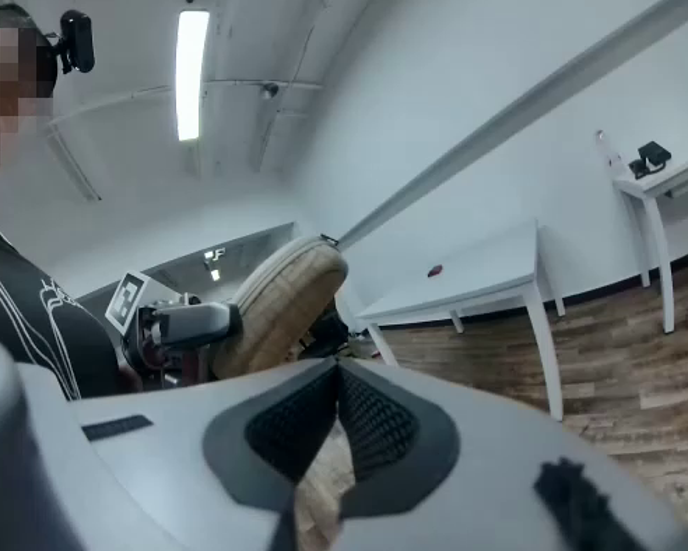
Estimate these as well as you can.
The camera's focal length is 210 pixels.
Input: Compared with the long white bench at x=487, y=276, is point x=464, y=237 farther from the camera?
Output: Yes
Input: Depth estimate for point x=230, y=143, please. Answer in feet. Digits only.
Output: 7.0
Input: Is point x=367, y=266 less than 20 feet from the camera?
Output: Yes
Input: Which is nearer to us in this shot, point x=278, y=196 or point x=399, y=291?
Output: point x=399, y=291
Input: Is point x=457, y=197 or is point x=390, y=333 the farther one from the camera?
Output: point x=390, y=333
